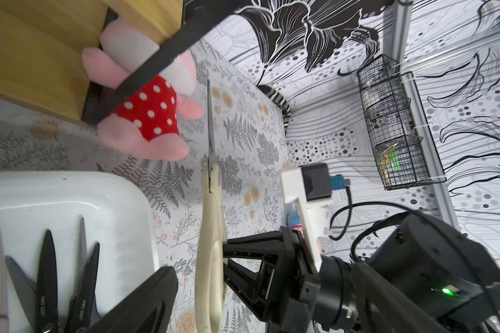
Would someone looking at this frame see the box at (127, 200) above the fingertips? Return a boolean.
true
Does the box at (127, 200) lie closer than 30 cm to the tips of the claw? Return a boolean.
true
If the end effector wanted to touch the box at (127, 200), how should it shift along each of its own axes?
left: 14.1 cm; down: 3.4 cm; forward: 10.2 cm
